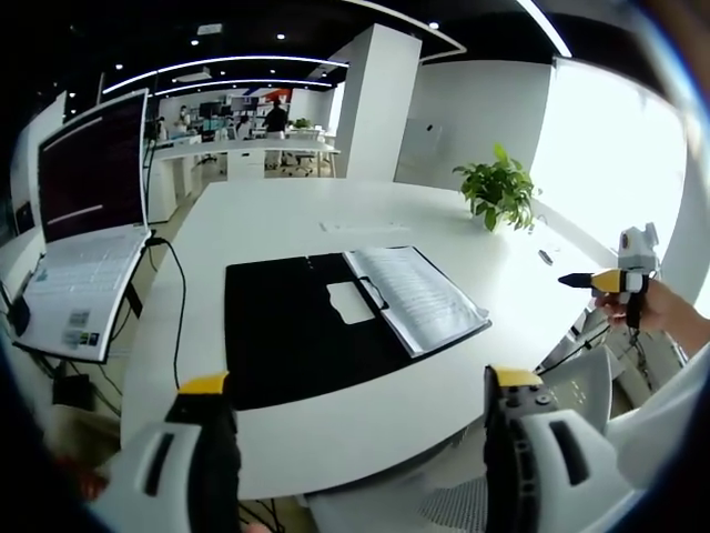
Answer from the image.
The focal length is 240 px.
Q1. Determine the distance from the spot at pixel [316, 170] to the spot at pixel [457, 291]. I need it in meters. Answer in JSON.
A1. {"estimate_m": 4.04}

Q2. Determine the distance from the spot at pixel [459, 406] to the spot at pixel [161, 229]. I need it in meters. Answer in JSON.
A2. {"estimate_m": 2.88}

Q3. Determine the distance from the spot at pixel [330, 119] to the spot at pixel [508, 313]. I need it in meters. Answer in JSON.
A3. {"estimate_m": 6.86}

Q4. Has the spot at pixel [330, 119] got more than 10 m of space between it and the camera? Answer in JSON.
A4. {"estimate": false}

Q5. Checking: how far is the spot at pixel [161, 229] from my camera right now in meters? Answer in JSON.
A5. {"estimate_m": 1.87}

Q6. Give me the depth of the spot at pixel [182, 149]. I need it in meters. Answer in JSON.
A6. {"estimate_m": 1.99}

Q7. Determine whether the spot at pixel [508, 313] or the spot at pixel [459, 406] is closer to the camera. Answer in JSON.
A7. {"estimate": "spot at pixel [459, 406]"}

